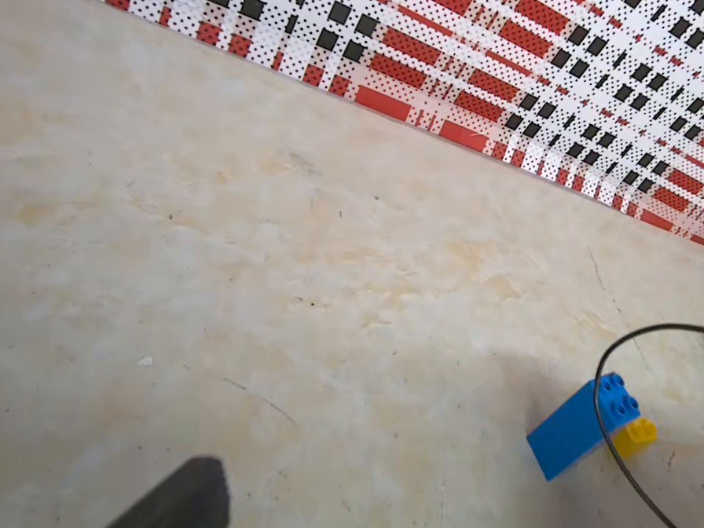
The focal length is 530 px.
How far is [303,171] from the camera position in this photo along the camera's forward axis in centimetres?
47.7

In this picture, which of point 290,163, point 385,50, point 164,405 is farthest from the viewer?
point 385,50

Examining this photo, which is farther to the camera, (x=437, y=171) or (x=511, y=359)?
(x=437, y=171)

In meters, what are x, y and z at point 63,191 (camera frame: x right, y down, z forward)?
(-0.173, -0.046, 0.376)

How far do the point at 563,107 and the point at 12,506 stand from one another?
611mm

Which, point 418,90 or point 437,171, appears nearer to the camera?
point 437,171

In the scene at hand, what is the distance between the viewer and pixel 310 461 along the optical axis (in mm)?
331

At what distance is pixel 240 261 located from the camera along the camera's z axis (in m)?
0.395

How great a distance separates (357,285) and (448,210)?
155mm

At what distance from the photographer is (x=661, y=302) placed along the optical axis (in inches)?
23.51

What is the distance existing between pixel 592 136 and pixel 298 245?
0.464 meters

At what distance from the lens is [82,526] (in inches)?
11.00

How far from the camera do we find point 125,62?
0.469 m

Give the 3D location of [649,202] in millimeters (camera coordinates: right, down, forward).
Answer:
(458, -85, 740)

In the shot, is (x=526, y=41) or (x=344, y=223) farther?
(x=526, y=41)

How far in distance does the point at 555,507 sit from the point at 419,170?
31.9cm

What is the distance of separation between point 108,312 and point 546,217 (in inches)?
17.86

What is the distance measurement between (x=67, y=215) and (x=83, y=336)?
8.0cm

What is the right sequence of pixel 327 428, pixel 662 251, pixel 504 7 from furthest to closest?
pixel 662 251 > pixel 504 7 > pixel 327 428

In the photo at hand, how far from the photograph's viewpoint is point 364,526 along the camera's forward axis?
1.051 ft

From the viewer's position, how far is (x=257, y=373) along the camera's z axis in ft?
1.151

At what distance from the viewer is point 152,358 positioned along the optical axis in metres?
0.334

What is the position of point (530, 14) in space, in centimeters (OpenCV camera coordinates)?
(19.8, -26.2, 54.0)
